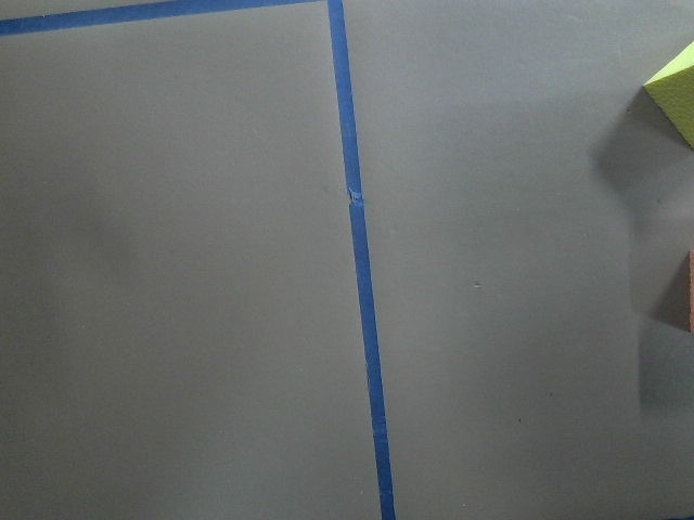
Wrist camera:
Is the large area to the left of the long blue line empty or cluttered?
The area to the left of the long blue line is empty.

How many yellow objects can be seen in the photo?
There is one yellow object.

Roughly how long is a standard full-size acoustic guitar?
A full-size acoustic guitar is about one metre long.

The yellow block at (678, 98) is how far from the camera (cm)?
31.6 cm

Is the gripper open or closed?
Can't tell; no gripper is visible.

